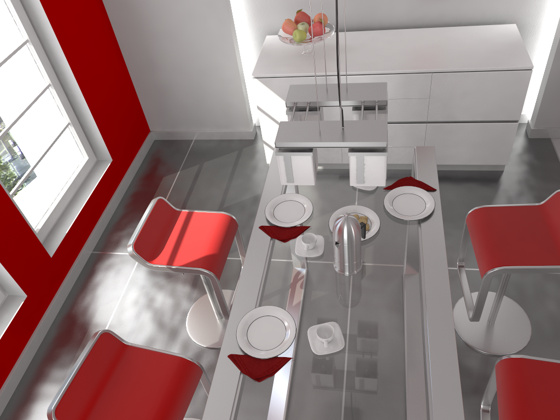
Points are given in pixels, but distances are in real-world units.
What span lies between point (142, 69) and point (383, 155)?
323 centimetres

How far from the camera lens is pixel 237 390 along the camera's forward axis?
5.22 feet

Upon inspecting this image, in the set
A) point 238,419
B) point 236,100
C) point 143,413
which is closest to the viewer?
point 238,419

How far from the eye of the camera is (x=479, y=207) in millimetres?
2406

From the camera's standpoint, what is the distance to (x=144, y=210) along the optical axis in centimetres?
381

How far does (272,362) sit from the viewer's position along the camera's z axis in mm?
1645

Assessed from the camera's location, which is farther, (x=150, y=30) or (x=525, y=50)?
(x=150, y=30)

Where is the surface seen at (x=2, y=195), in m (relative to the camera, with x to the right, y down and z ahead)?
(-1.55, -0.08, 2.71)

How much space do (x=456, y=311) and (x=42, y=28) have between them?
3.10 m

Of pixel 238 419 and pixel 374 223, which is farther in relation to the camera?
pixel 374 223

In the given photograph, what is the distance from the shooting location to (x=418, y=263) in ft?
6.15

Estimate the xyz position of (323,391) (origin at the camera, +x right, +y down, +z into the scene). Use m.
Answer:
(0.14, 0.58, 1.55)

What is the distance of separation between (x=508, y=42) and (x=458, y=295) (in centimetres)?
173

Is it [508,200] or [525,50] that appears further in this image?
[508,200]

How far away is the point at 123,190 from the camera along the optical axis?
3972 mm

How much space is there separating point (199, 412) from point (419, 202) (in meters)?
1.59

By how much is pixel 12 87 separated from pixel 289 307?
2.28 m

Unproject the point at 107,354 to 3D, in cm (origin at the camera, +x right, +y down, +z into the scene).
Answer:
(-71, 59, 200)

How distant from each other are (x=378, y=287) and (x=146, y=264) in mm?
1167

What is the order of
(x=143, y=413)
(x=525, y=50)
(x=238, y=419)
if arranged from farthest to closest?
(x=525, y=50) → (x=143, y=413) → (x=238, y=419)

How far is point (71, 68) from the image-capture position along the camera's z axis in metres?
3.29

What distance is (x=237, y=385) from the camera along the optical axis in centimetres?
161

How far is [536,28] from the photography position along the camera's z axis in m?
3.49
